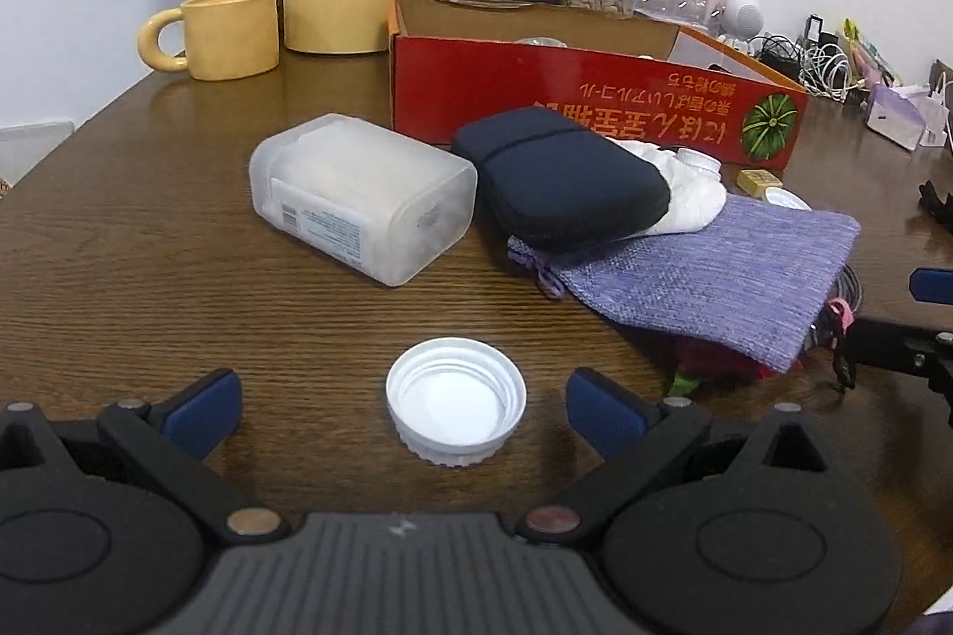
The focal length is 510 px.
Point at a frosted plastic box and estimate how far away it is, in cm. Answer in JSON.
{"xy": [360, 197], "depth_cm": 19.6}
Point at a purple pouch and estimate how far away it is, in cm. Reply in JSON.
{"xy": [716, 279], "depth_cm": 16.2}
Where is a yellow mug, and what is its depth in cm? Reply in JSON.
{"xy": [224, 33], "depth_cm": 41.6}
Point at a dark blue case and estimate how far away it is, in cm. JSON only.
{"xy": [559, 183], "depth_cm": 19.8}
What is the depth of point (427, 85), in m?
0.29
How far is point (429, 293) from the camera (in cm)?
20.5
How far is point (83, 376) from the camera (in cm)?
15.9
